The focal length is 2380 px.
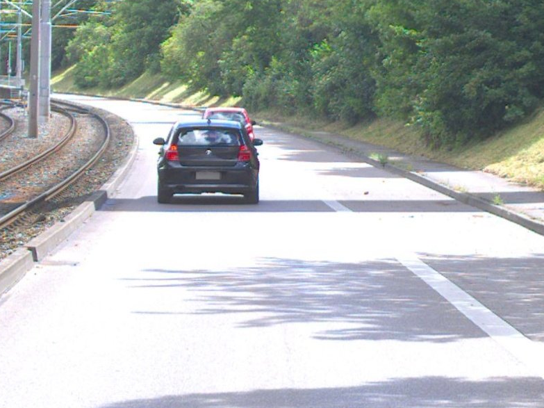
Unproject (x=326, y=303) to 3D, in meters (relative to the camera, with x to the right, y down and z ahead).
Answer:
(0.46, 0.84, 20.16)

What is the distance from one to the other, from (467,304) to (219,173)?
756 inches

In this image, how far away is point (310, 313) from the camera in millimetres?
19095

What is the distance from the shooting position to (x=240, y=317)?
18819 mm

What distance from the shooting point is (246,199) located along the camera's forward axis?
130 ft

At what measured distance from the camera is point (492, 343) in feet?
55.2

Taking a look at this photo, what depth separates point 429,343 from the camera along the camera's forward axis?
1690 cm

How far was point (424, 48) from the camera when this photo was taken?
70.9 metres

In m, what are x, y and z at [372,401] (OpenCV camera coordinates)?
(0.56, 1.10, 13.39)

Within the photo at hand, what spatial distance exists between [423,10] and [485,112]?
33.3ft

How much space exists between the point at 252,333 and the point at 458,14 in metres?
41.5

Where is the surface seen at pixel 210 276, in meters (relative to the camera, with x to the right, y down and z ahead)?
(-0.61, 0.72, 23.54)

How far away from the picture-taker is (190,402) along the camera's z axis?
1324 centimetres

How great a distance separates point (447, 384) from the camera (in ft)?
47.1

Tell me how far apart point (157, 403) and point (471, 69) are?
4617cm

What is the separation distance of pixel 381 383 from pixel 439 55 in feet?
187

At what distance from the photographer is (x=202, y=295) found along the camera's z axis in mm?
21272
